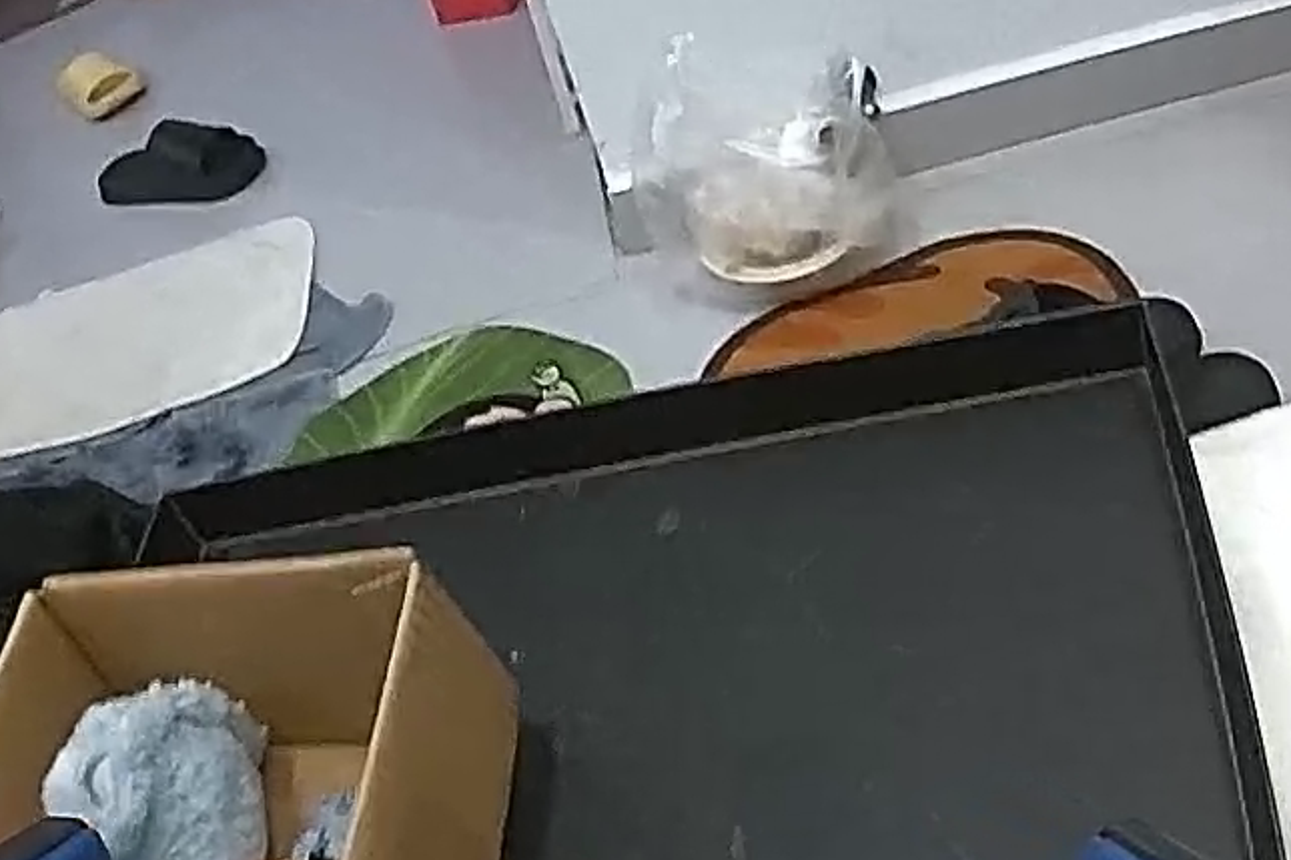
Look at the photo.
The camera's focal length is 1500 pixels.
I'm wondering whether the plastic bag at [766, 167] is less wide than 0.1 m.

no

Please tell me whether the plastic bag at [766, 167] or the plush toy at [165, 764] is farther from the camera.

the plastic bag

